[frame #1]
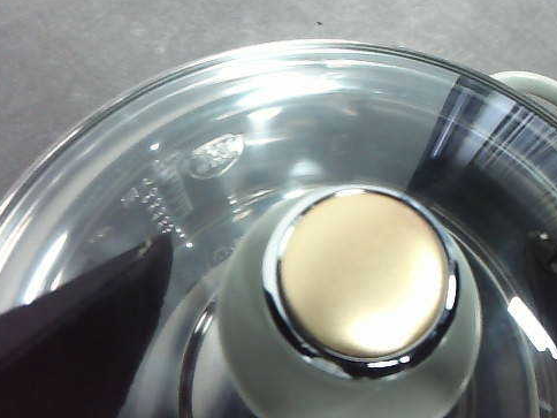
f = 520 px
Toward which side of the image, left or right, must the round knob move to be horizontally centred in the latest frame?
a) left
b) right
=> a) left
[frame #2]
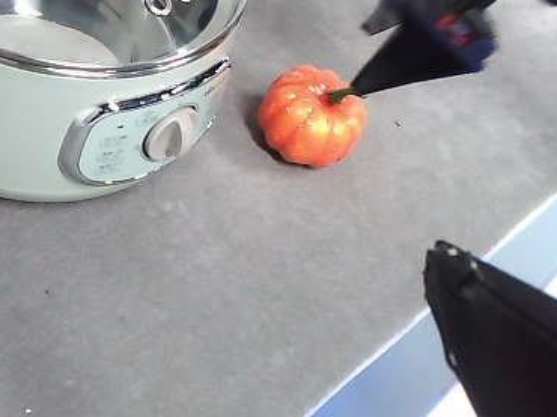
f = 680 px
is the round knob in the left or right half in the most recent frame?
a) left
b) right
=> a) left
